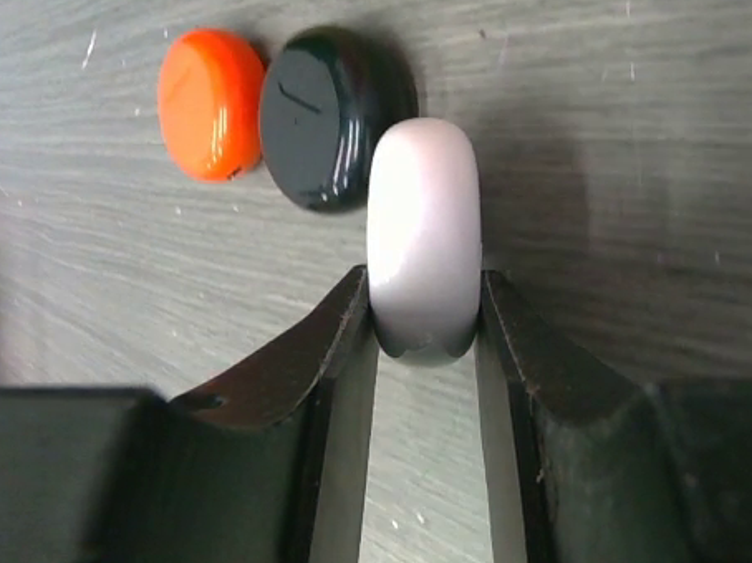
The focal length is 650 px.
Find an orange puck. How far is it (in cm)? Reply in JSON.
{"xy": [211, 73], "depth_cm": 19.4}
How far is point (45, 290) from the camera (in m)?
0.390
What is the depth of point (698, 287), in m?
0.118
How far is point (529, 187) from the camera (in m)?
0.142
